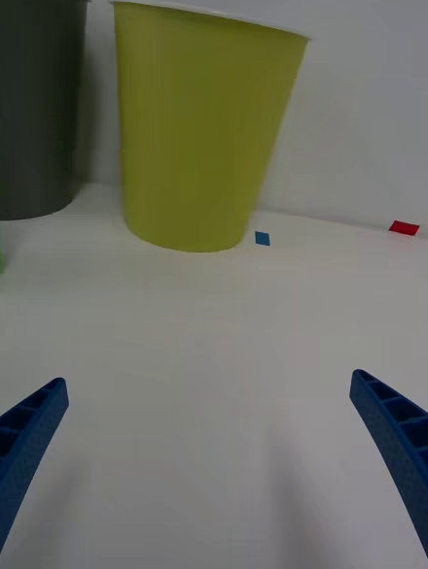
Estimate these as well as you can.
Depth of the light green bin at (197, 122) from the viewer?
It's about 351mm away.
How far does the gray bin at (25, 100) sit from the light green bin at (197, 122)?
I get 173mm.
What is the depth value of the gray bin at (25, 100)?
Roughly 365mm.
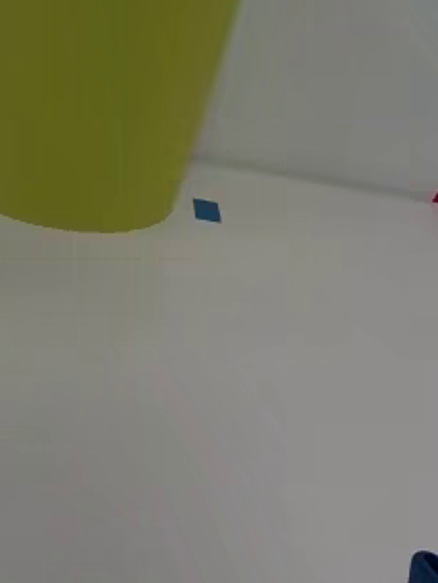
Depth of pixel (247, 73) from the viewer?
It's about 608mm away.
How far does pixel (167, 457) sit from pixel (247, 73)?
I get 391mm.
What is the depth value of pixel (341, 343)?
Roughly 419mm.
